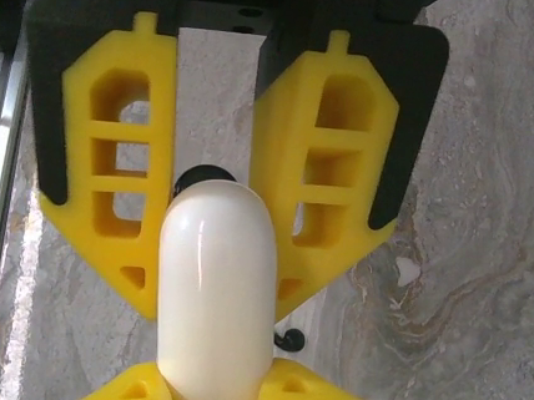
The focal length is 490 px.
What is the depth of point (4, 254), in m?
0.343
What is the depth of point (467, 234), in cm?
36.5
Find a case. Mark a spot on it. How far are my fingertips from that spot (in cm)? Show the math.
Where the fingertips would meet: pixel (213, 392), depth: about 9.3 cm
Case: pixel (217, 284), depth: about 8.1 cm
Ahead = object depth - fingertip depth = 8.1 - 9.3 = -1.2 cm
Right of the fingertips: about 0.1 cm
Down from the fingertips: about -2.3 cm
Straight-line distance = sqrt(ahead^2 + right^2 + down^2) = sqrt((-1.2)^2 + 0.1^2 + (-2.3)^2) = 2.6 cm
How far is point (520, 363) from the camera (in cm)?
33.7
